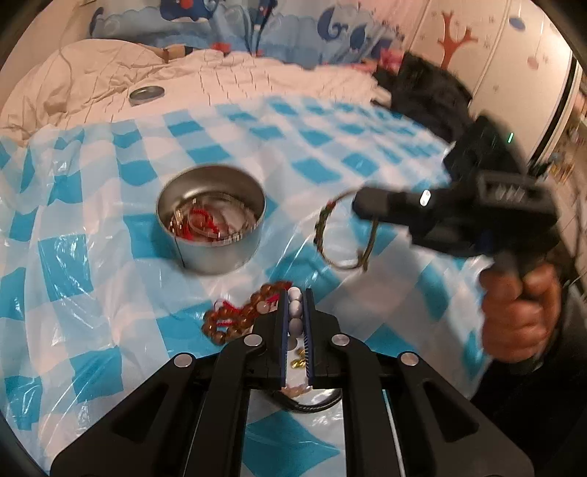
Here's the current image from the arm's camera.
1. What's the z-distance of point (475, 191) from the camera?
9.1 centimeters, roughly.
2. What's the z-distance of point (419, 252) from the camera?
25.1 centimeters, roughly.
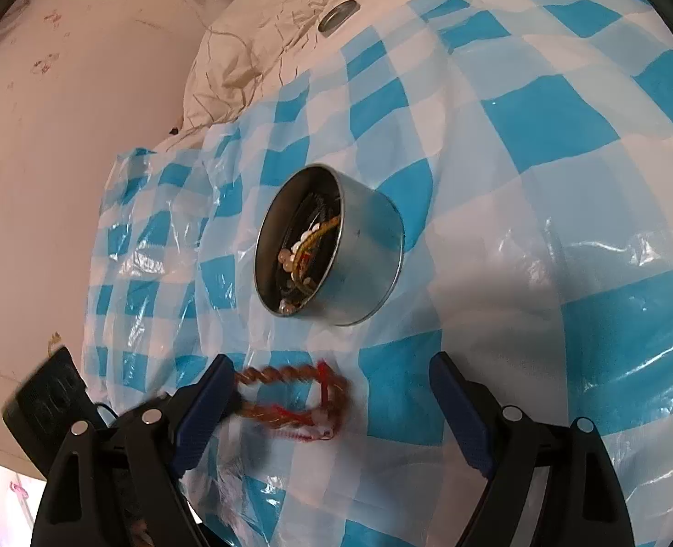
3. What's the z-distance of point (331, 62) from the camera?
30.9 centimeters, roughly.
4. What's the z-distance of point (549, 373) from the camera?
8.0 centimeters, roughly.
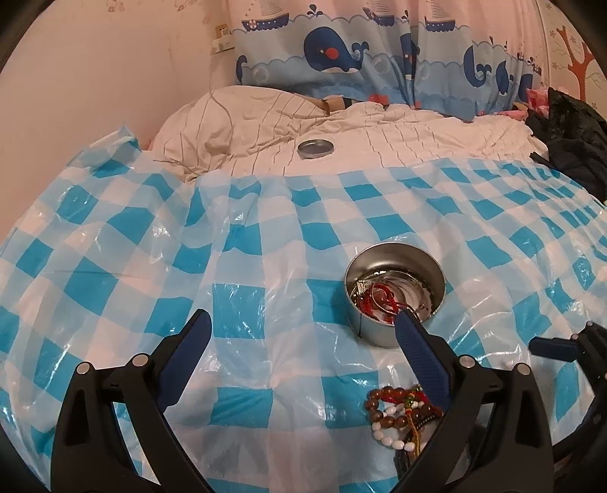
5. What's the z-distance of point (332, 178) from the camera?
45.8 centimeters, roughly.
6. What's the z-distance of point (357, 330) from the camera?
21.5 centimeters, roughly.
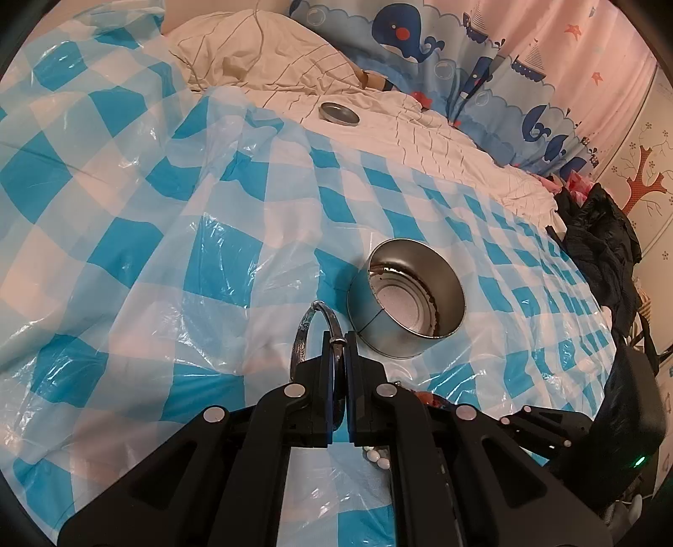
7. What's the z-distance of point (470, 93) from the camera?
74.8 centimeters, roughly.
8. What's the z-distance of point (446, 224) from the camera?
36.5 centimeters, roughly.
